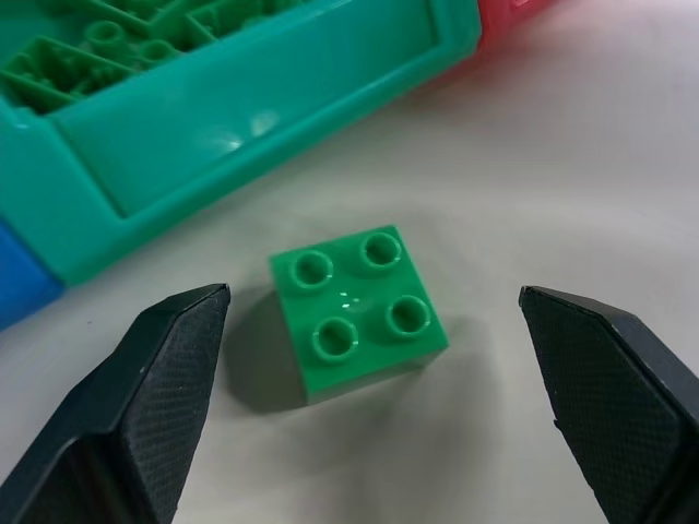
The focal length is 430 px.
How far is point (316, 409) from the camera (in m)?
0.107
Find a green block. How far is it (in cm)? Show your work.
Pixel: (363, 321)
Opposite edges: (289, 330), (425, 291)
Apparent size = sqrt((425 - 289)**2 + (330 - 291)**2) = 141 px
True size ~ 3.3 cm
Distance = focal length * true size / apparent size = 430 * 3.3 / 141 = 10.1 cm
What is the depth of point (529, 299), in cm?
9.9
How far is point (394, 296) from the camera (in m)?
0.102
